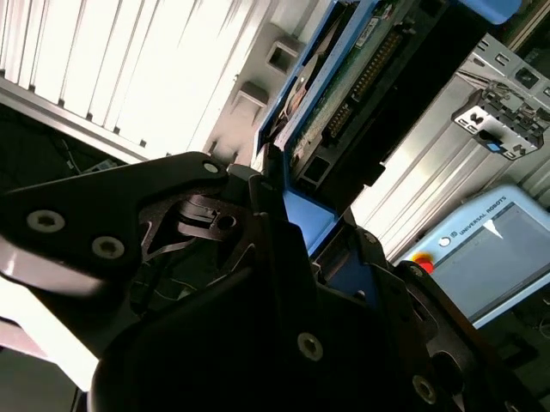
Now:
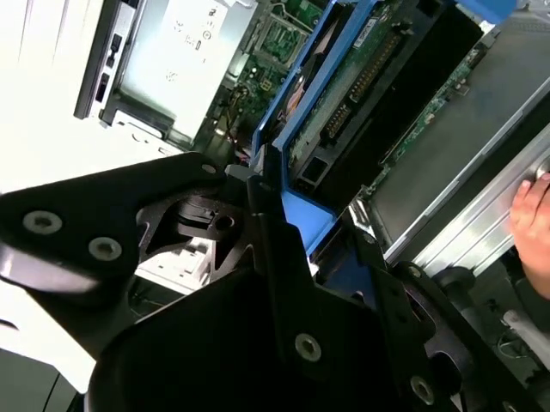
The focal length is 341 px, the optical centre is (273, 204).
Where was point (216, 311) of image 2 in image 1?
on the gripper
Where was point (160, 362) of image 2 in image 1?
on the gripper
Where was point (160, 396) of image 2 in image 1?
on the gripper
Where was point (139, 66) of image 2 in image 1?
out of view
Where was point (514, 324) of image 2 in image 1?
out of view
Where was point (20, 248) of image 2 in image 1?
on the gripper
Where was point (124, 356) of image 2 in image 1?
on the gripper
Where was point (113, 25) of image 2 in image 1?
out of view
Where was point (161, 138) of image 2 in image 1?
out of view
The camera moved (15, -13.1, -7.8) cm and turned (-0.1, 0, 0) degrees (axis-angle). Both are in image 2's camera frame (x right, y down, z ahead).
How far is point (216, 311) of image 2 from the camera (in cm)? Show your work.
Match in image 1: it moves with the camera, so can't triangulate
Depth ≈ 7.3 cm
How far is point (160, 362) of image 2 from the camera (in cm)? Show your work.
Match in image 1: it moves with the camera, so can't triangulate
Depth ≈ 5.8 cm
